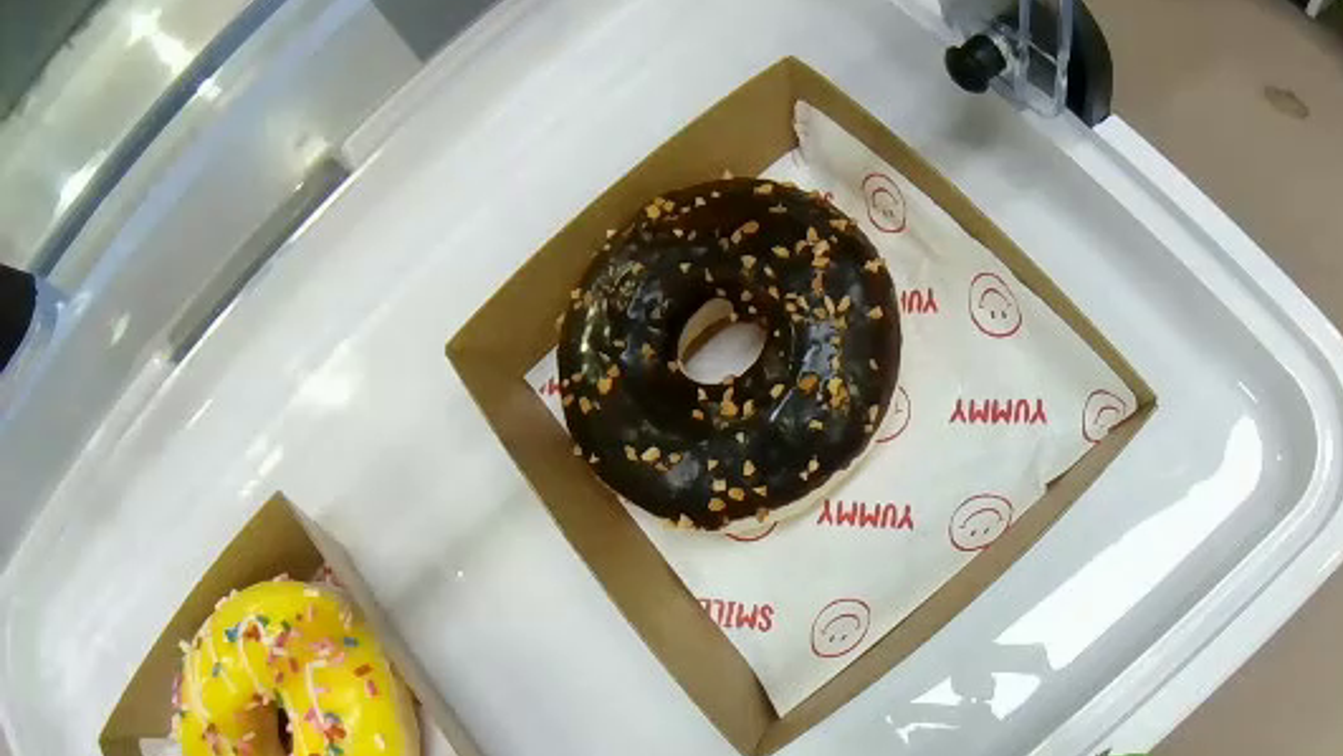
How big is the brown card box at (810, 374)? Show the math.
Real span ≈ 13.3 cm
Endpoints: (593, 571), (985, 217)
Span in the image = √((985 - 593)² + (571 - 217)²) = 528 px
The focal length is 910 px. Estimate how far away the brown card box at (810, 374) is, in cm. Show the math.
Depth = focal length × real span / span in the image = 910 × 13.3 / 528 = 22.9 cm
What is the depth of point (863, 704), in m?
0.24
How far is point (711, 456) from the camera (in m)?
0.22
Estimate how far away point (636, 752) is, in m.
0.25
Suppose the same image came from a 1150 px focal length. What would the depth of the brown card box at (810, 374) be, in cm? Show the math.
Depth = focal length × real span / span in the image = 1150 × 13.3 / 528 = 29.0 cm
